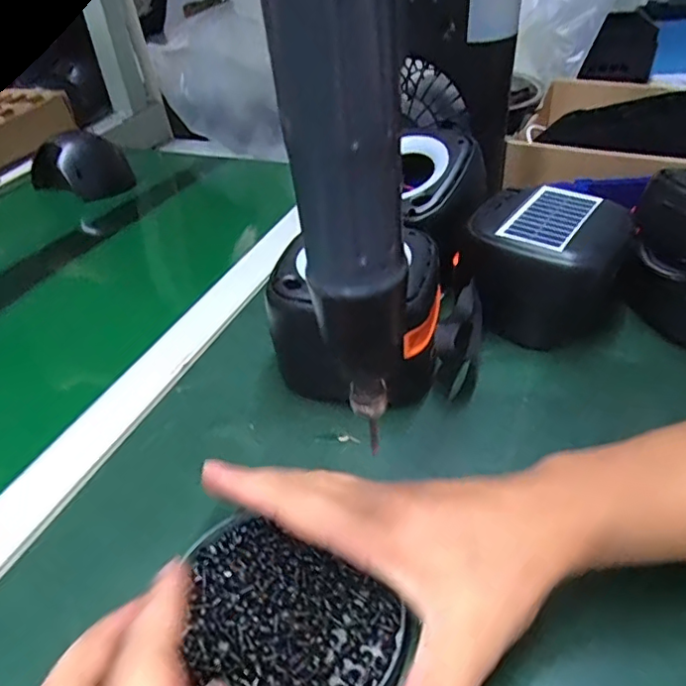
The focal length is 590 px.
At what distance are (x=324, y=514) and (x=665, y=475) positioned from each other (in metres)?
0.152

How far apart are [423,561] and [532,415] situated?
6.98 inches

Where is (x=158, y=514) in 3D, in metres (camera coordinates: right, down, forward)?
(-0.110, 0.103, 0.353)

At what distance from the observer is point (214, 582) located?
0.951ft

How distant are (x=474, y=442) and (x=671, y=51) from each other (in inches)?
32.15

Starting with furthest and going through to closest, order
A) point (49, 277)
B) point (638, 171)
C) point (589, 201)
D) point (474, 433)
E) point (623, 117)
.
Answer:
point (49, 277)
point (623, 117)
point (638, 171)
point (589, 201)
point (474, 433)

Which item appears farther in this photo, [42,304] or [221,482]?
[42,304]

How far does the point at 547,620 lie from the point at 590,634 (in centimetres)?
1.9

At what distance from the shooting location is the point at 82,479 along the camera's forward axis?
1.211 ft

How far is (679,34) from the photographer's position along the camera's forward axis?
0.824 metres

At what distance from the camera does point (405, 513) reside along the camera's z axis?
25.9 centimetres

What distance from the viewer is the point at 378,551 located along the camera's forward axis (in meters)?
0.249

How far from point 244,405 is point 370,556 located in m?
0.180

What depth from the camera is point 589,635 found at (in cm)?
27.0

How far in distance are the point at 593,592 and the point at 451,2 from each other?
40.9 centimetres

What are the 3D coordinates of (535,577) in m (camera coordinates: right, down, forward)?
(0.078, 0.095, 0.240)

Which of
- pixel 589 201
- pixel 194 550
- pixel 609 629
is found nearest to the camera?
pixel 609 629

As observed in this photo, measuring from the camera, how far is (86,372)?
1195 millimetres

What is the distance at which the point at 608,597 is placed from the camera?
28.4 centimetres

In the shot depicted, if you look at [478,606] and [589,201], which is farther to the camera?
[589,201]

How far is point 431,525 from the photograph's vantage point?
0.836 feet

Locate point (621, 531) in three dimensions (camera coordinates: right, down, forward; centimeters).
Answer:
(11.8, 8.0, 25.0)

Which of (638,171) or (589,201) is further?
(638,171)
